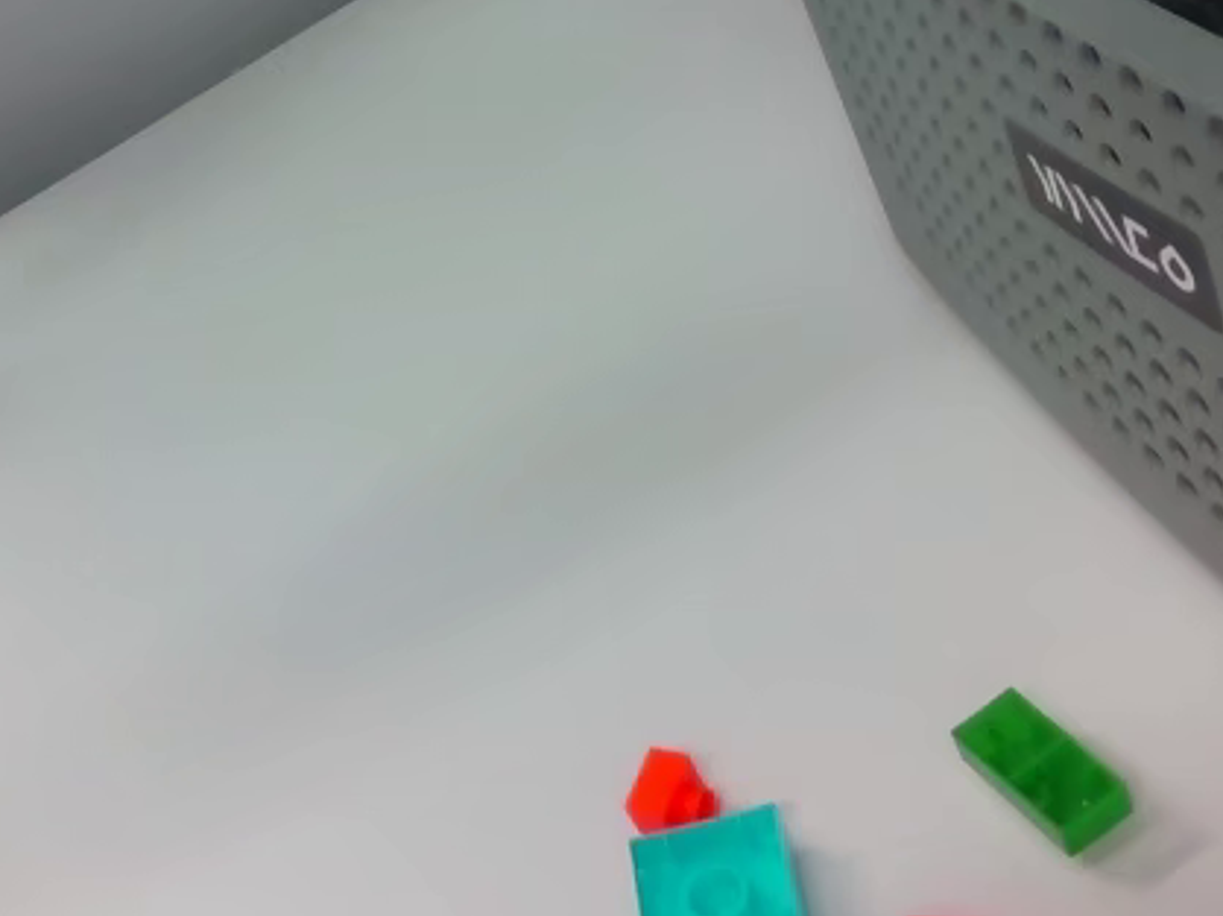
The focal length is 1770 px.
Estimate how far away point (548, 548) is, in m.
0.46
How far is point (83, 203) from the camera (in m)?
0.72
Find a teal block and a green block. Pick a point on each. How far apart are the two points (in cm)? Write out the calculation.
Teal block: pixel (715, 899), depth ≈ 35.3 cm
Green block: pixel (1043, 768), depth ≈ 34.1 cm
Difference across the image ≈ 6.7 cm
Depth difference = 35.3 - 34.1 = 1.2 cm
Distance = sqrt(difference across the image^2 + depth difference^2) = sqrt(6.7^2 + 1.2^2) = 6.8 cm
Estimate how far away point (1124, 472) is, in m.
0.38
